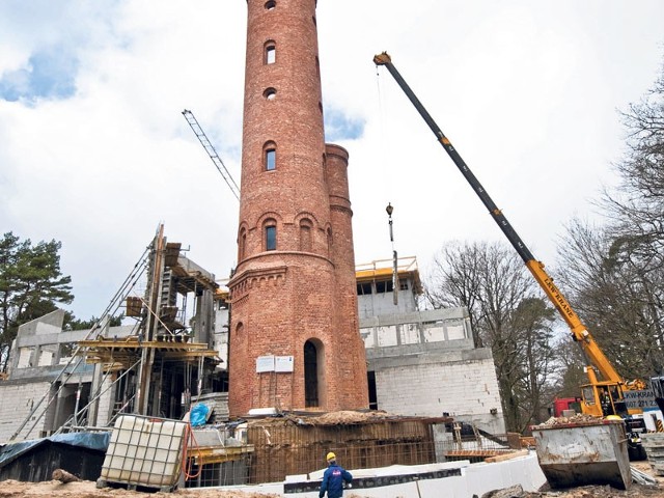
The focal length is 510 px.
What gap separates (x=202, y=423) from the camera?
17078 mm

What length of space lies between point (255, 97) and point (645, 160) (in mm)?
14318

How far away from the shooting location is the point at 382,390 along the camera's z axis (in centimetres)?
2389

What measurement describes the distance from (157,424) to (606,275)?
22.6 meters

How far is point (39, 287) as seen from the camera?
3938 cm

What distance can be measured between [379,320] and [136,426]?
19336 mm

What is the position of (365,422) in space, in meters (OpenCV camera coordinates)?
(1.00, 5.15, 15.08)

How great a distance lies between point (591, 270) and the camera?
25.7 meters

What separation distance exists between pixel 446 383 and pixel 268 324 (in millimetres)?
10058

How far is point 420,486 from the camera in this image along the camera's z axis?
9.84 metres

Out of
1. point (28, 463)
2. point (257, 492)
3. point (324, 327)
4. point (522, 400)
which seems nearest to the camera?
point (257, 492)

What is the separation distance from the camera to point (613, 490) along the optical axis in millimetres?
10641

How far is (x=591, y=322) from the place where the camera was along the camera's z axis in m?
24.9

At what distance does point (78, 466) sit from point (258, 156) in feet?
39.9

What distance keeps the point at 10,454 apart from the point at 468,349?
61.4 ft

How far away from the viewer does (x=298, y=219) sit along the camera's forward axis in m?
18.9

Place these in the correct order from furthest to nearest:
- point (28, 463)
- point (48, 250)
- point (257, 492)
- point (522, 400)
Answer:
1. point (48, 250)
2. point (522, 400)
3. point (28, 463)
4. point (257, 492)

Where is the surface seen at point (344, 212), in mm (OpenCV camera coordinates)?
(570, -1620, 22391)

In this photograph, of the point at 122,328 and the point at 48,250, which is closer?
the point at 122,328

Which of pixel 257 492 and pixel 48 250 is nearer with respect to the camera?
pixel 257 492

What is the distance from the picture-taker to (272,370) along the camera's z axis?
16.4 m

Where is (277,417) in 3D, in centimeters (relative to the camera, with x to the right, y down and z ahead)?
(-158, 489, 1476)

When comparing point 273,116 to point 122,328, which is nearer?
point 273,116
